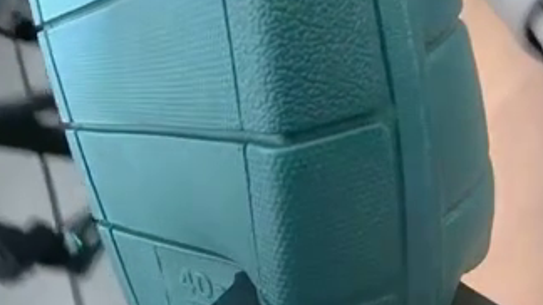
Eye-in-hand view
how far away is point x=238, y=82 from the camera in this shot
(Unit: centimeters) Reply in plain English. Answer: The image puts point x=238, y=82 at a depth of 8.0 centimeters.
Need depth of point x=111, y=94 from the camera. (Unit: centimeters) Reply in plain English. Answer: The distance between the lens and point x=111, y=94 is 11.6 centimeters.
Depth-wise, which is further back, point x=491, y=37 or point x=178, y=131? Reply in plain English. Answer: Of point x=491, y=37 and point x=178, y=131, the more remote from the camera is point x=491, y=37.
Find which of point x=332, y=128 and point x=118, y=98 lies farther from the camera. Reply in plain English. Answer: Ranking point x=332, y=128 and point x=118, y=98 by depth, the farther comes out as point x=118, y=98.
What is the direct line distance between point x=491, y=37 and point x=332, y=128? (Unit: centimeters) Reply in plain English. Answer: The segment joining point x=491, y=37 and point x=332, y=128 has a length of 26.7 centimeters.
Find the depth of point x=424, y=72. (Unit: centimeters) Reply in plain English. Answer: By my estimate, point x=424, y=72 is 7.8 centimeters from the camera.
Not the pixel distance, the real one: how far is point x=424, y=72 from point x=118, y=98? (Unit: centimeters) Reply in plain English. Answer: In the real scene, point x=424, y=72 and point x=118, y=98 are separated by 6.4 centimeters, point to point.
